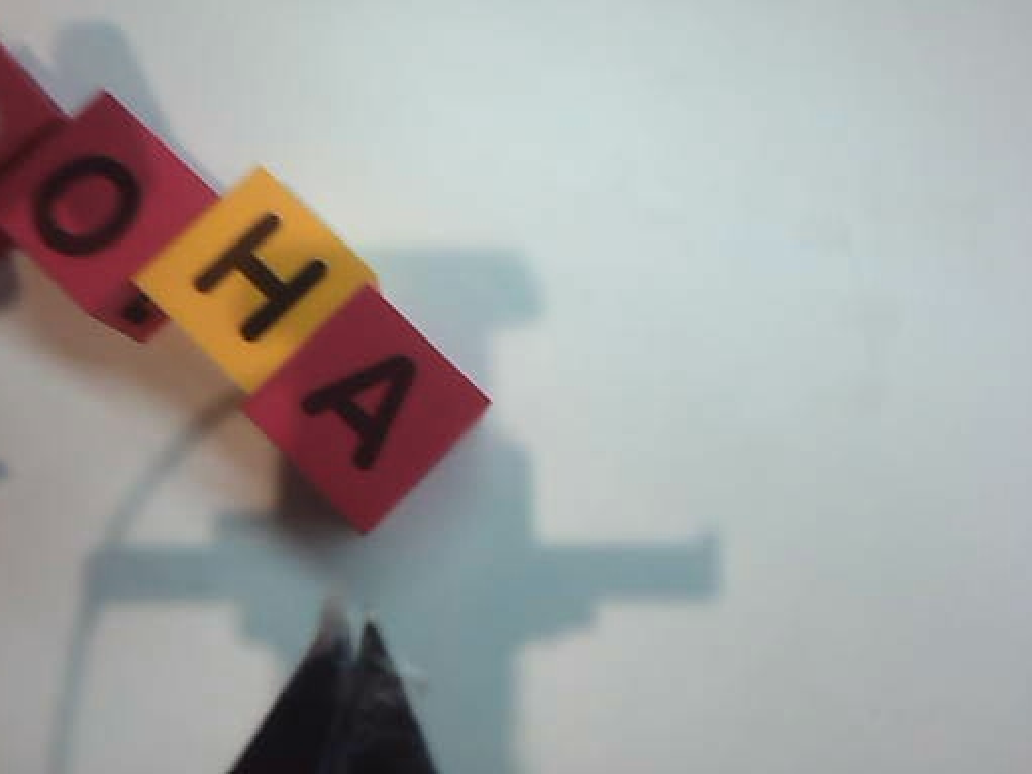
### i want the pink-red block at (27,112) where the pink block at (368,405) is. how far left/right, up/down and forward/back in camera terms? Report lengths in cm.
10.4 centimetres right, 8.6 centimetres down and 2.0 centimetres back.

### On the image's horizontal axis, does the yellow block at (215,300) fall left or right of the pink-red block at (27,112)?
Right.

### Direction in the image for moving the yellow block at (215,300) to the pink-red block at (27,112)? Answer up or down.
Up.

